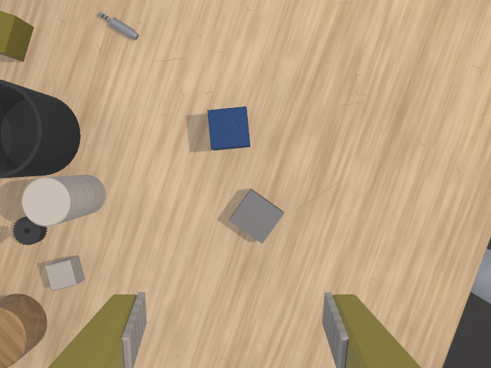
Is the point at <364, 118> within 4.8 cm of the gripper's line of approach? Answer yes or no. -> no
Quick check: the mug @ <24, 133> or the block @ <229, 128>, which is closer to the claw? -> block
need the TCP aimed at the cylinder @ <19, 327>, camera frame up or down? -> down
Which way to the plug @ <120, 27> from the tool tip, left or right? -> left
left or right to line up w/ the cube @ <64, 273>? -> left
How far forward until the jaws are level with the cylinder @ <19, 327>? [cm] -> 24.3
Are my fingertips within 81 cm of the gear @ <28, 231>? Answer yes or no. -> yes
If I want the fingers aimed exactly at the point at <401, 91>, how do I shift them without going forward? [cm] Use signs: + is left and down. -> [-15.2, -1.3]
